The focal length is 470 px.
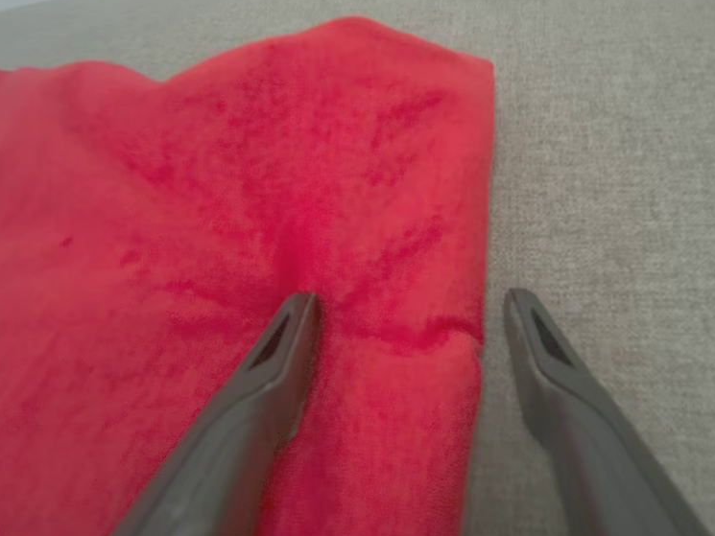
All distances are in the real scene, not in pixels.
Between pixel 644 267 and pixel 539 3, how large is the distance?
5.27 inches

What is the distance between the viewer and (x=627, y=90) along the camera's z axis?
13.2 centimetres

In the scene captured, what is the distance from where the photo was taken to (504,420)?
3.48 inches

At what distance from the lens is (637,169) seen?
11.3cm

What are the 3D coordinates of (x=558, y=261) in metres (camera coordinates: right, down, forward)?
(0.046, -0.002, 0.104)

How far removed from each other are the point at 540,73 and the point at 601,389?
0.372 ft

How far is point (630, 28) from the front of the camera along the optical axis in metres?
0.15

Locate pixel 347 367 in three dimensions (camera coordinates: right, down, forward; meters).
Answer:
(-0.002, 0.021, 0.098)

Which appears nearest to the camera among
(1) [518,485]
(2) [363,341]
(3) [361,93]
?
(1) [518,485]

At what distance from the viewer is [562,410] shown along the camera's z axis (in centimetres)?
7.3

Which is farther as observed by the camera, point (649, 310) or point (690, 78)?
point (690, 78)

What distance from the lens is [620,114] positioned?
12.7 cm

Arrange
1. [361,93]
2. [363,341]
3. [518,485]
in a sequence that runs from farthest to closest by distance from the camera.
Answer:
[361,93]
[363,341]
[518,485]

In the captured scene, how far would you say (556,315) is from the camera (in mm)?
97

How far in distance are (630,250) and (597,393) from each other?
0.04 m

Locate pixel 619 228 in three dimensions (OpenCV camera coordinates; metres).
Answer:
(0.062, -0.010, 0.104)

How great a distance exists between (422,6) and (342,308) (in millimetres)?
160

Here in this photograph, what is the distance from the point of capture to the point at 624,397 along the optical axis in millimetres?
83

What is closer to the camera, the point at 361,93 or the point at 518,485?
the point at 518,485

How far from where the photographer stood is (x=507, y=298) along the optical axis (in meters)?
0.10

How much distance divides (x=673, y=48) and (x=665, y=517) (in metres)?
0.15

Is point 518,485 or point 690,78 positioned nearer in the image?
point 518,485
